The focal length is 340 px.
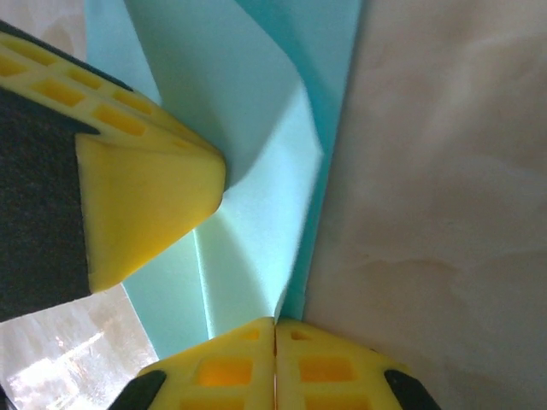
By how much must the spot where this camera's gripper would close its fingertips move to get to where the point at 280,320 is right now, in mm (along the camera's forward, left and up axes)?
(-6, -1, 6)

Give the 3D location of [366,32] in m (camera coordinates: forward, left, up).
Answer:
(0.065, -0.018, 0.034)

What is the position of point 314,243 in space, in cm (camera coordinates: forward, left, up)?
(8.2, -1.0, -0.9)

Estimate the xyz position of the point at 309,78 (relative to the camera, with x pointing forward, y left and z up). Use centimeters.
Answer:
(7.3, -0.8, 2.8)

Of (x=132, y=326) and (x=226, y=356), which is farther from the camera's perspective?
(x=132, y=326)

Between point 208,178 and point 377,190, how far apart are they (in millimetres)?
41

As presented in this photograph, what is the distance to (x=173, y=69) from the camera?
94 millimetres

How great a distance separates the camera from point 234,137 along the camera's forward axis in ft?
0.285

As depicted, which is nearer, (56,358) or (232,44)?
(232,44)

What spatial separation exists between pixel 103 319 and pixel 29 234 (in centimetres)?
11.4

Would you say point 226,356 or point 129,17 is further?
point 129,17

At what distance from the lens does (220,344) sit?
75mm

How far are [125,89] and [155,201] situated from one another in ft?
0.135

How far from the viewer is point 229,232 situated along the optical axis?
3.74 inches

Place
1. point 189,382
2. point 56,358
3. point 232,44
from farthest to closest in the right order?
1. point 56,358
2. point 232,44
3. point 189,382

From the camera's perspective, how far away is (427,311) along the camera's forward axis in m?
0.070

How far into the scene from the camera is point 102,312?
15.7 cm

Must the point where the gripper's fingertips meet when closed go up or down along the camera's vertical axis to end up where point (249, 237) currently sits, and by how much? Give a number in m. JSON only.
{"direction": "up", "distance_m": 0.028}

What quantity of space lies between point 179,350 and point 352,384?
0.264 ft

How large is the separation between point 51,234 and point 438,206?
7.3 centimetres

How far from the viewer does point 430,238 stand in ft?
0.220

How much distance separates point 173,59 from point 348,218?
6.5cm

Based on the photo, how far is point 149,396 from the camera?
0.057m

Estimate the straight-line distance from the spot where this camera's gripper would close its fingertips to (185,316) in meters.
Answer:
0.038

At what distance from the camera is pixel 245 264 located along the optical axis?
0.094 metres

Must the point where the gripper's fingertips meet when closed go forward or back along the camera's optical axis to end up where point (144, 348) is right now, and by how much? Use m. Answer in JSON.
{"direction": "forward", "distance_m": 0.048}

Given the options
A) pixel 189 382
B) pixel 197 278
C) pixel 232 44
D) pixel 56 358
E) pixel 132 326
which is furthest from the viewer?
pixel 56 358
